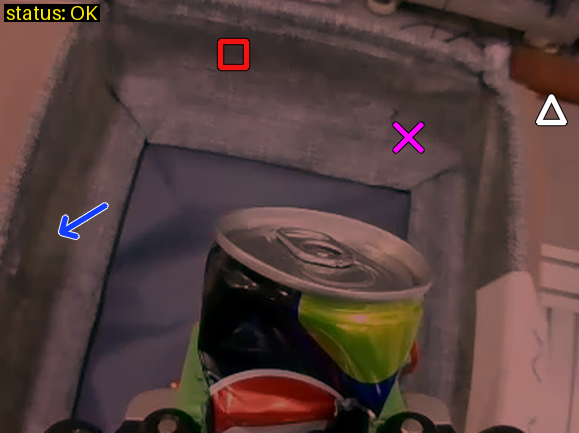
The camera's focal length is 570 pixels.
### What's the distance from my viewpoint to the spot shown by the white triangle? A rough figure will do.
In this image, the depth of the spot shown by the white triangle is roughly 134 centimeters.

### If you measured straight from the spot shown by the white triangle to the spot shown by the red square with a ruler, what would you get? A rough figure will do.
The spot shown by the white triangle and the spot shown by the red square are 127 centimeters apart.

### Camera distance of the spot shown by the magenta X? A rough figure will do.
The depth of the spot shown by the magenta X is 33 centimeters.

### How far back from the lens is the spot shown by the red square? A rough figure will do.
In camera coordinates, the spot shown by the red square has a depth of 30 centimeters.

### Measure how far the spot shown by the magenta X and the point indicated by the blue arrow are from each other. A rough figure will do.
In the real scene, the spot shown by the magenta X and the point indicated by the blue arrow are separated by 20 centimeters, point to point.

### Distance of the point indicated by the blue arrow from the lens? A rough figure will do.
Looking through the camera, the point indicated by the blue arrow is about 28 centimeters away.

